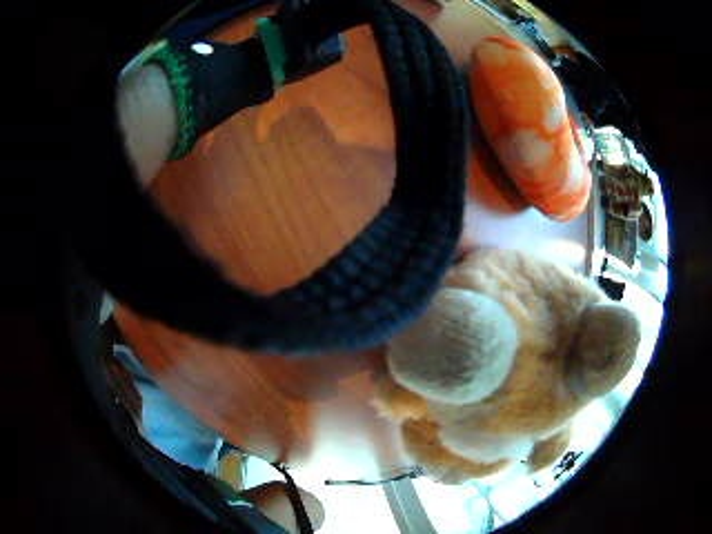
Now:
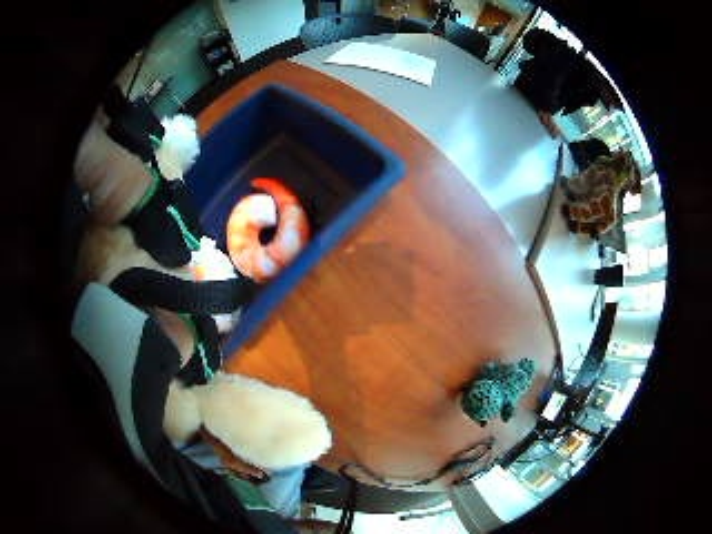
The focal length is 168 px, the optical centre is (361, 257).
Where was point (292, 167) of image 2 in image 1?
out of view
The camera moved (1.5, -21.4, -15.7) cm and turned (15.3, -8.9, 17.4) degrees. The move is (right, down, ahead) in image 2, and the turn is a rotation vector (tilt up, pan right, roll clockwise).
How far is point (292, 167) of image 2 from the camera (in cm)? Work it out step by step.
In image 1: out of view, so can't triangulate
Estimated depth ≈ 22.1 cm
